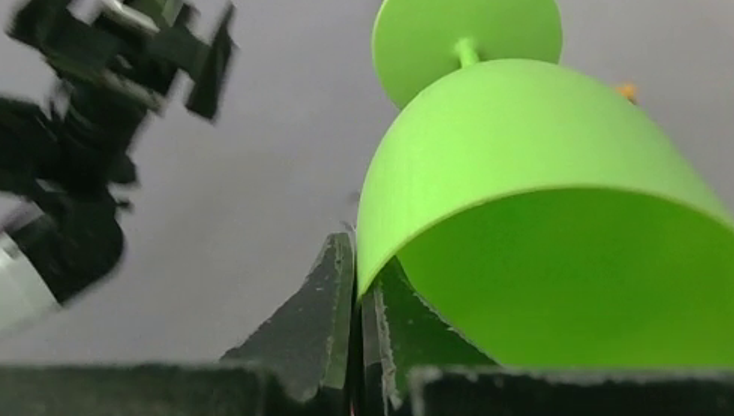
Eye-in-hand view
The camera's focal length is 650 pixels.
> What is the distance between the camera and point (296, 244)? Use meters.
0.969
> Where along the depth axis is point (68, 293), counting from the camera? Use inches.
18.6
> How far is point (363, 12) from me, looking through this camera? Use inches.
38.2
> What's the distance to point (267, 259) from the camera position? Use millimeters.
946
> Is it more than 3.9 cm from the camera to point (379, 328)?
yes
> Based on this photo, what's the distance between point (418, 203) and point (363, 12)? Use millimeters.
916
